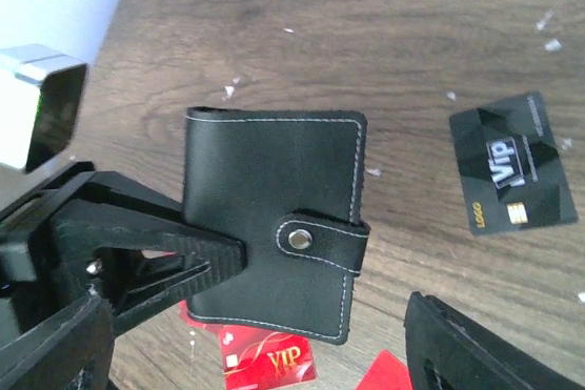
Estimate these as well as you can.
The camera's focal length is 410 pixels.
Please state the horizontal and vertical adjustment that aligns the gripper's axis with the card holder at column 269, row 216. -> It's 0.005 metres right and 0.021 metres down in the gripper's frame.
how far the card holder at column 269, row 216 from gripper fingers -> 0.084 metres, roughly.
